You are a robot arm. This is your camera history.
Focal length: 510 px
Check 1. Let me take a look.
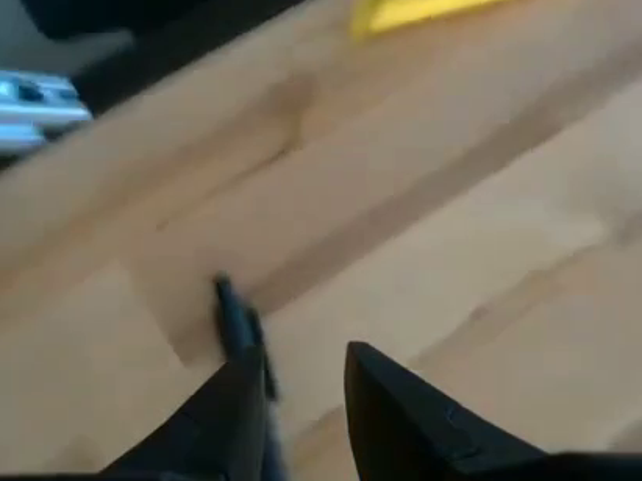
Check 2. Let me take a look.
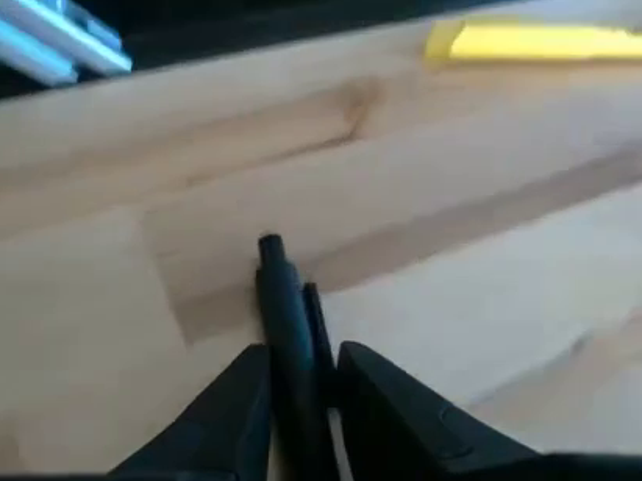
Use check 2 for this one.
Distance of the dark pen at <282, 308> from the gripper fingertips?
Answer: ~0.8 in
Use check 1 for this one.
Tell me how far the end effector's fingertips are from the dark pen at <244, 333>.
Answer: ~1.9 in
